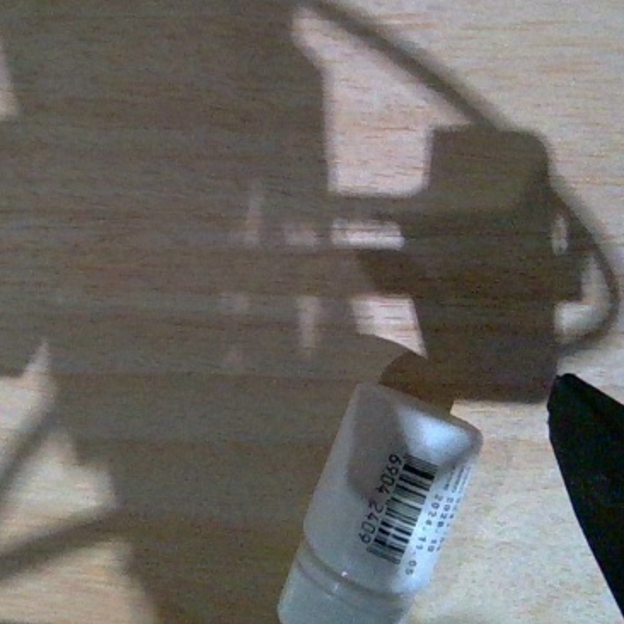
In this wrist-cam shot, is the bottle at (382, 515) on the left or the right side of the fingers? -> right
How much do I need to move up or down, in my own frame, to center the gripper on the bottle at (382, 515), in cm? Round it. Use signs: + is down. -> +3
